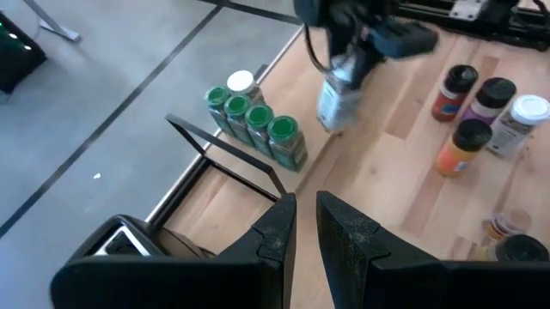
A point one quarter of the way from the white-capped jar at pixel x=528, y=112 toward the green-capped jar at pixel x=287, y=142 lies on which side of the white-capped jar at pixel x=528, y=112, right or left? left
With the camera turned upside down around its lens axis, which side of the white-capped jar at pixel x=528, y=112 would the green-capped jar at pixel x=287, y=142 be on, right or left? right
